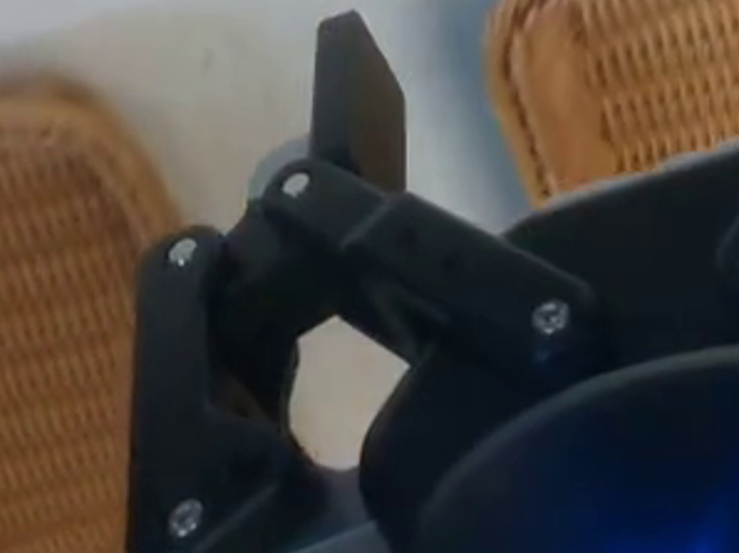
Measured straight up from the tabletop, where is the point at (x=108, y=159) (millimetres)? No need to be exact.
63
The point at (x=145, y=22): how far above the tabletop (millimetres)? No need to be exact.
0
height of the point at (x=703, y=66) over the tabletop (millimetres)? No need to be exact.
15
